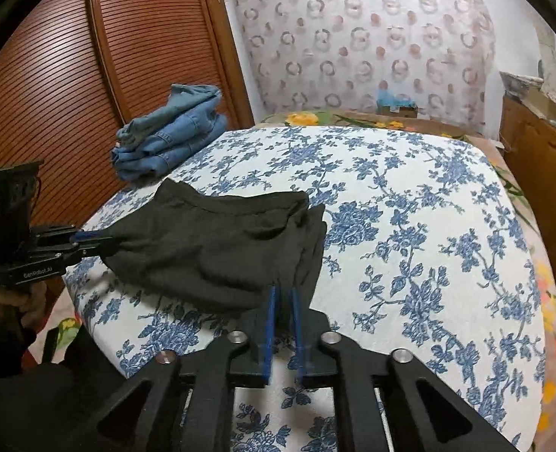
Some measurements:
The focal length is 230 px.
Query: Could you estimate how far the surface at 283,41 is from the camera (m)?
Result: 1.69 meters
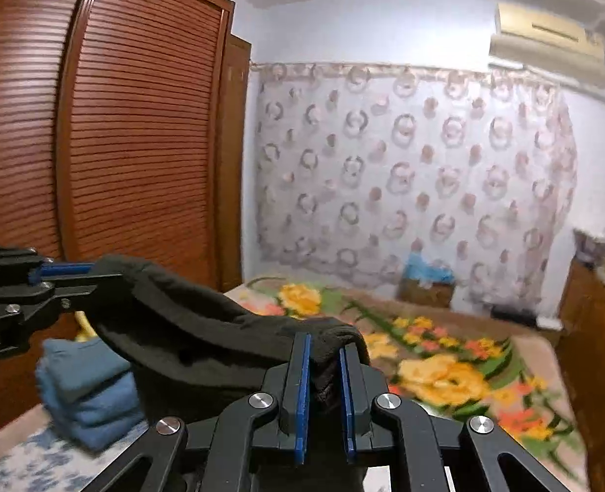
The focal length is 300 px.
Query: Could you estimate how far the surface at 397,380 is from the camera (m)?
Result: 0.84 meters
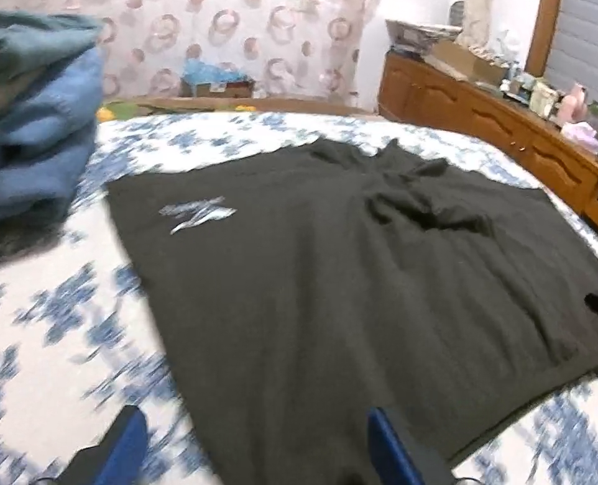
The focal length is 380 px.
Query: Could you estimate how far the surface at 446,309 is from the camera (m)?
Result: 0.20 meters
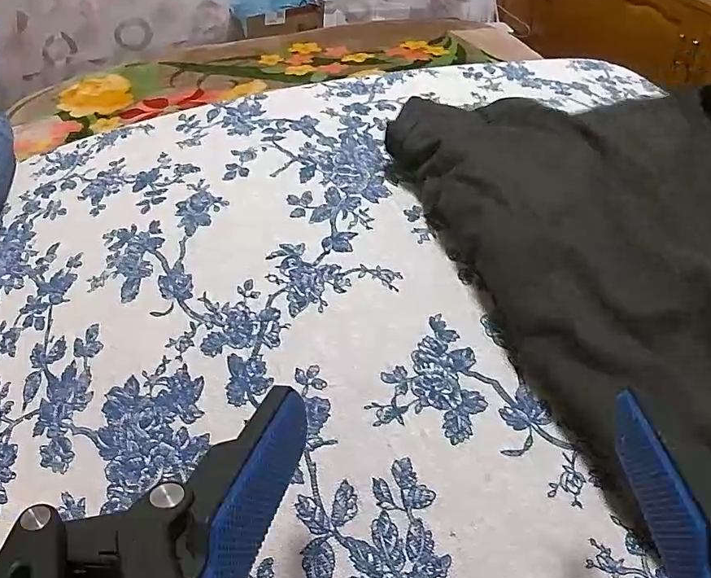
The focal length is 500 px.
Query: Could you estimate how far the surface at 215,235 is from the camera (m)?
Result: 0.25 meters
